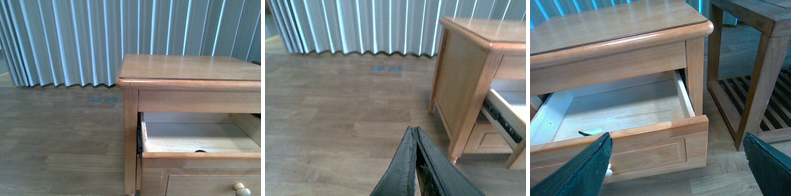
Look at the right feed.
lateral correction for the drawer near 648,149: left
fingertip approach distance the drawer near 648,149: 5.0 in
